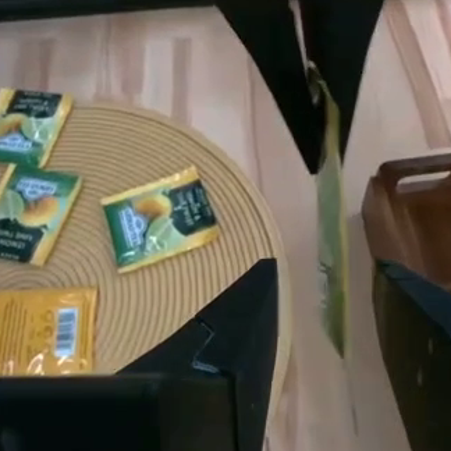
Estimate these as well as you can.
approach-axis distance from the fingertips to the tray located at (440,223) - 0.216 metres
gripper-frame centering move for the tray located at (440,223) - right: 0.099 metres, down: 0.072 metres
